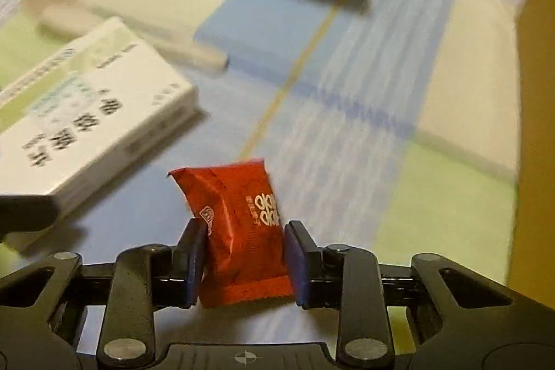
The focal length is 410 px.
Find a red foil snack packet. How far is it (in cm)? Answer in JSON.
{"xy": [241, 235], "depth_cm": 13.4}
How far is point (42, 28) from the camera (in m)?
0.267
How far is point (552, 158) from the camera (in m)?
0.158
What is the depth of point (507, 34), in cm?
25.9
